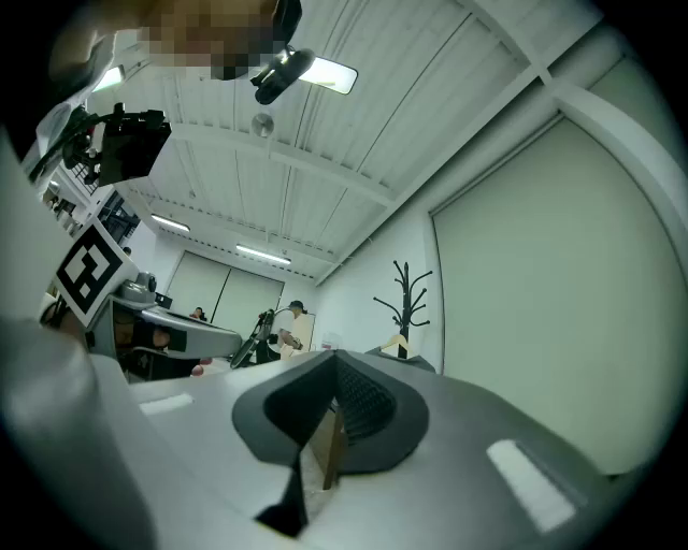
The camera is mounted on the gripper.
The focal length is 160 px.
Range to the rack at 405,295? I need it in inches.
About 38.8 in
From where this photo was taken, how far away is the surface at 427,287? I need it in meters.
About 1.242 m
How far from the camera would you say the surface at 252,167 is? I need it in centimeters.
About 172.8 cm
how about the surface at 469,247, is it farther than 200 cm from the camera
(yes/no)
No
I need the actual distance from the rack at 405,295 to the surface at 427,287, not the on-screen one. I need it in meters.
About 0.389 m
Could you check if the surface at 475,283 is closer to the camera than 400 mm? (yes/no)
No
